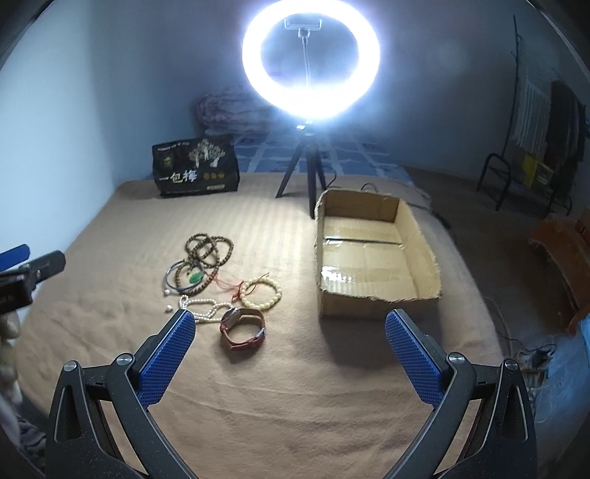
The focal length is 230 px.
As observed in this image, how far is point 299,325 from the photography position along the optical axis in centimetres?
28.7

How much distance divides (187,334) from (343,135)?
123.0cm

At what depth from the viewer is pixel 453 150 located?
141.5 centimetres

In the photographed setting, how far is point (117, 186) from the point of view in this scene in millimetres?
610

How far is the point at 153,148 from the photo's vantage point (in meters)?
0.49

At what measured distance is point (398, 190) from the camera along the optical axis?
585mm

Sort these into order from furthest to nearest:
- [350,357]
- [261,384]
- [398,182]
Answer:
[398,182] > [350,357] > [261,384]

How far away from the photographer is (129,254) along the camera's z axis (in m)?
0.39

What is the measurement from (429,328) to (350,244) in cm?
20.2

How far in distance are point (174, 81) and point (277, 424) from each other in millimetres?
1272

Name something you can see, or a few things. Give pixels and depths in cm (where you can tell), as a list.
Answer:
- empty cardboard box (372, 254): 37.9 cm
- black tripod (311, 169): 45.5 cm
- cream bead bracelet (261, 294)
- dark chair (507, 182)
- metal bangle (173, 278)
- pearl strand (207, 308)

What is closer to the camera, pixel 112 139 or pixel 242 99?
pixel 112 139

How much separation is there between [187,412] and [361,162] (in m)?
0.86

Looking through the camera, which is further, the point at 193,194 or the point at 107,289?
the point at 193,194

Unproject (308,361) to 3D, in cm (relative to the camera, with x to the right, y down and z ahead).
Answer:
(2.1, 14.1, 24.9)

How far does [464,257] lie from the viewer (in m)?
0.83

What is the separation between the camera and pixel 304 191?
56.6 centimetres

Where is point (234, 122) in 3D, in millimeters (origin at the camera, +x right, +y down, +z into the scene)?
(-299, -656, 1064)
